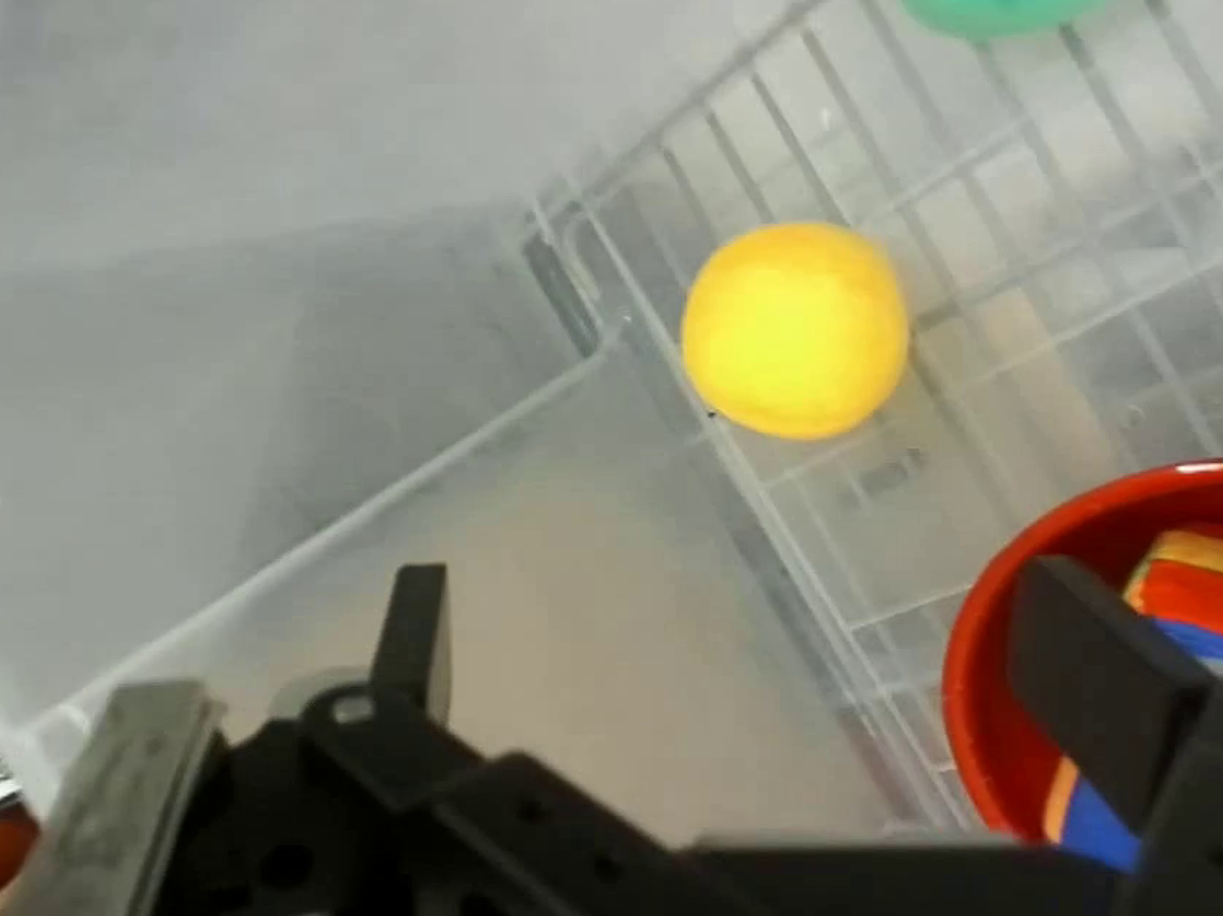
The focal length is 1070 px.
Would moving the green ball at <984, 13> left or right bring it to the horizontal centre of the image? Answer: left
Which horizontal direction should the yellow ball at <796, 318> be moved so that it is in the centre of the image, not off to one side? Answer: left
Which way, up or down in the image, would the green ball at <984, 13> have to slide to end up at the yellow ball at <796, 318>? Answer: down
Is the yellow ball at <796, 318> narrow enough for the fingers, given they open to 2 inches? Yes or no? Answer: no
